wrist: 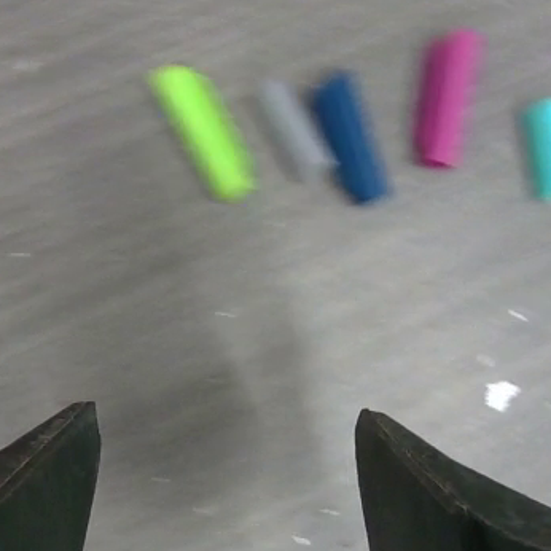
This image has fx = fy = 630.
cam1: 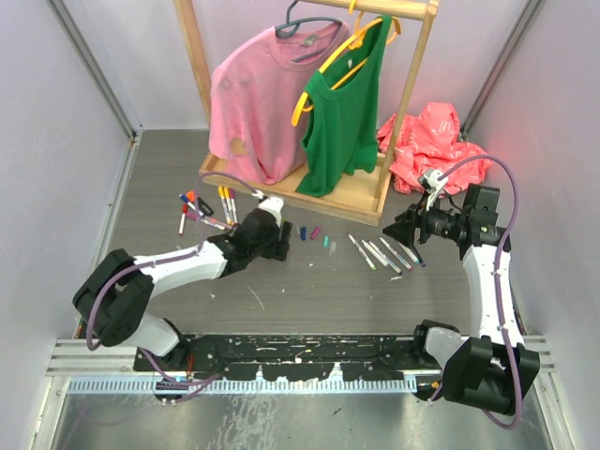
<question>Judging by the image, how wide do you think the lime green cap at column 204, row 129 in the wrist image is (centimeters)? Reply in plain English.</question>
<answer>Around 1.9 centimetres, I'd say.</answer>
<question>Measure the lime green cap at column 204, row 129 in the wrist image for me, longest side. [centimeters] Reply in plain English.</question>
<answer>About 4.4 centimetres.</answer>
